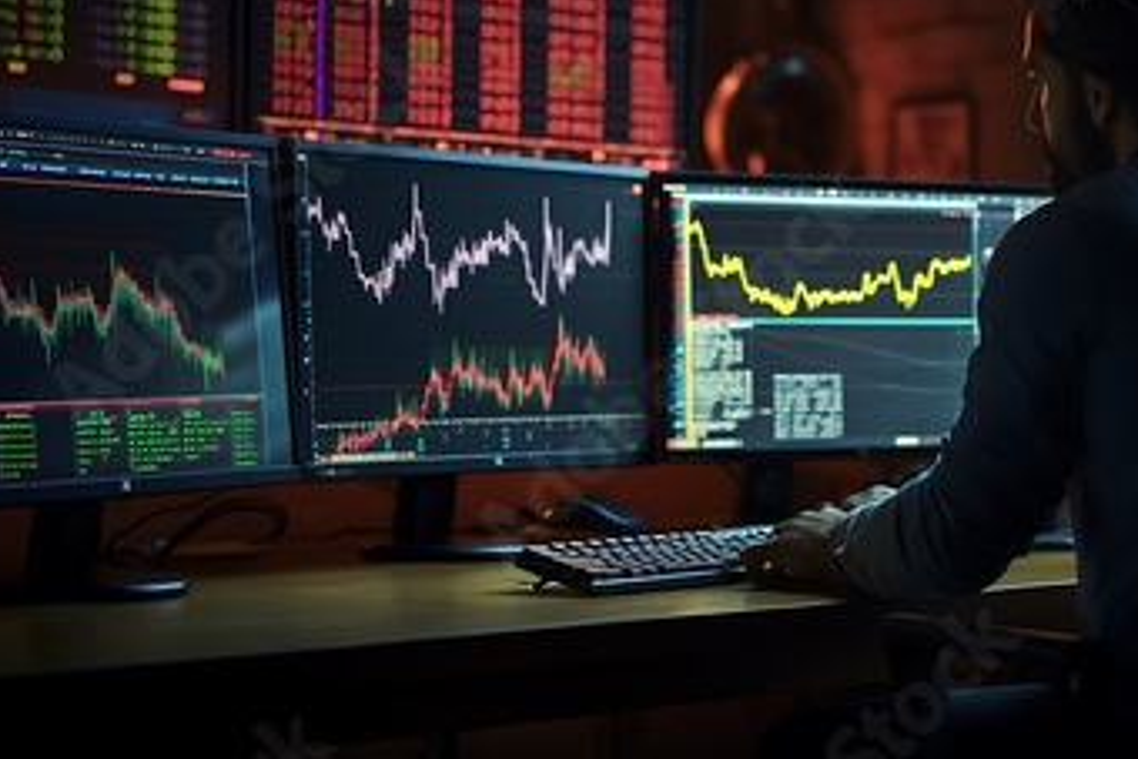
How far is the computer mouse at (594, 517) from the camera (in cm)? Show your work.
Endpoints: (547, 511), (644, 522)
Actual size: about 12.3 cm
Size in the image = sqrt((644 - 547)^2 + (522 - 511)^2) = 98 px
Focal length: about 1990 px
Depth = focal length * actual size / size in the image = 1990 * 12.3 / 98 = 249.8 cm
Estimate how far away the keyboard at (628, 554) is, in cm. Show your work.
Endpoints: (513, 562), (771, 538)
Actual size: about 27.5 cm
Size in the image = sqrt((771 - 513)^2 + (562 - 538)^2) = 259 px
Depth = focal length * actual size / size in the image = 1990 * 27.5 / 259 = 211.3 cm
